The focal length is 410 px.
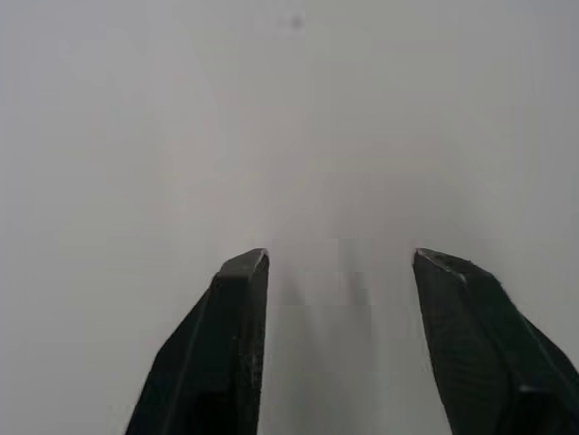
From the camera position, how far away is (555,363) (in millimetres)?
60

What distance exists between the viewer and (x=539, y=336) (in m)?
0.062

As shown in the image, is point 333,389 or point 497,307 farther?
point 333,389

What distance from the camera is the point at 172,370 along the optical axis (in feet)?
0.204

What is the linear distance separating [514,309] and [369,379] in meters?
0.061

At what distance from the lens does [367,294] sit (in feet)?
0.415

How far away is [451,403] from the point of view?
2.90 inches

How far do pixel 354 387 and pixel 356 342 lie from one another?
1.3cm

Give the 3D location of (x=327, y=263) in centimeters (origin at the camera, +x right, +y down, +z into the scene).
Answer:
(1.2, 1.5, 13.3)

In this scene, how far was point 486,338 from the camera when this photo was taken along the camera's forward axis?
6.2 centimetres

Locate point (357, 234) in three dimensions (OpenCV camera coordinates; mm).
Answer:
(22, 5, 134)

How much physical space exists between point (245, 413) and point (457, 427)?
3.8cm

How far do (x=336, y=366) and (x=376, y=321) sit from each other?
1.8cm

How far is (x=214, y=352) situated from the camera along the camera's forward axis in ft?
0.203

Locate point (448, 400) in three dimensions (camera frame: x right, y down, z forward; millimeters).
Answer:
(30, 35, 76)

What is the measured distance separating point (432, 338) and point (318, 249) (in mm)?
56

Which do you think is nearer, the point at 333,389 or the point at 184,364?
the point at 184,364

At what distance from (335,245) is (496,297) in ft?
0.225

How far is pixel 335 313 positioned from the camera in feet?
0.420

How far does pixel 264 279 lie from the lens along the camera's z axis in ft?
0.290
